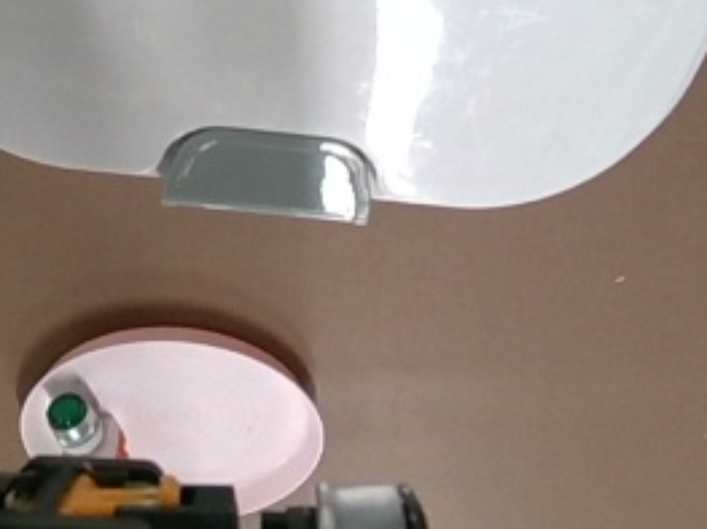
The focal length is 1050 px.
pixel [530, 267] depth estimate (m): 0.57
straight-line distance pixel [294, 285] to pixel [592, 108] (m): 0.28
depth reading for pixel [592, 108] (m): 0.31
